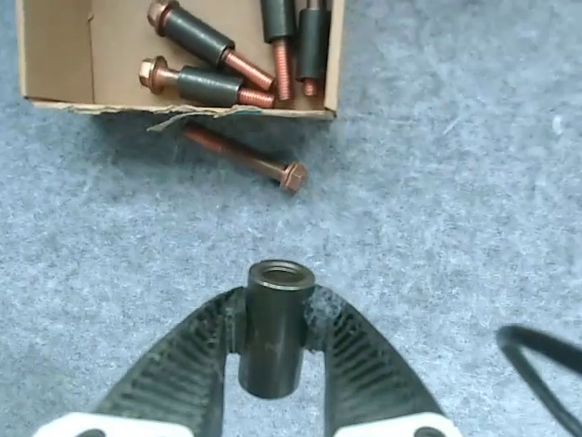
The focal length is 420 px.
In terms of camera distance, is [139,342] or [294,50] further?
[139,342]

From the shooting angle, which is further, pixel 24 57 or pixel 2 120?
pixel 2 120

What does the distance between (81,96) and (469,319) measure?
0.26m

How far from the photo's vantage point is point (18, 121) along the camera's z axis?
264 millimetres

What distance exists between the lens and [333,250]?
24.7 centimetres

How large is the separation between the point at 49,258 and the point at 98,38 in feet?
0.46

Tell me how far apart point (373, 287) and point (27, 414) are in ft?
0.85

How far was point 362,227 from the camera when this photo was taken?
24.2 cm

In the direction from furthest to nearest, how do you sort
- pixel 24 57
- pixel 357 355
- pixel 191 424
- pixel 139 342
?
pixel 139 342 → pixel 24 57 → pixel 357 355 → pixel 191 424

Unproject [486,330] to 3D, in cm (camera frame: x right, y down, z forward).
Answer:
(11.3, 6.5, 24.0)

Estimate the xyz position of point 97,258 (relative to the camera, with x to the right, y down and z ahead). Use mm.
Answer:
(-123, 25, 271)

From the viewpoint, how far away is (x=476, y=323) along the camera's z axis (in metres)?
0.24

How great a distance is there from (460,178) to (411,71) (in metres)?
0.06

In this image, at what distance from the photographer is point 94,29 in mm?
246

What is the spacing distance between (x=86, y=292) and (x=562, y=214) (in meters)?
0.29

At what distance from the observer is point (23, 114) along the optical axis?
263 millimetres

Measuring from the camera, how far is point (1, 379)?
0.30m

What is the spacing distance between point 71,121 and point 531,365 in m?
0.31

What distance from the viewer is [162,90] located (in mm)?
240

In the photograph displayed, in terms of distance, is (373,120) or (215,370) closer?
(215,370)

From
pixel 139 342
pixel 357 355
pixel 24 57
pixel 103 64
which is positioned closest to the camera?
pixel 357 355

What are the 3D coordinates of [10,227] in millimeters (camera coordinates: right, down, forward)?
(-182, 6, 276)

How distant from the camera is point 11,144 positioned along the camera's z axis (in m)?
0.27
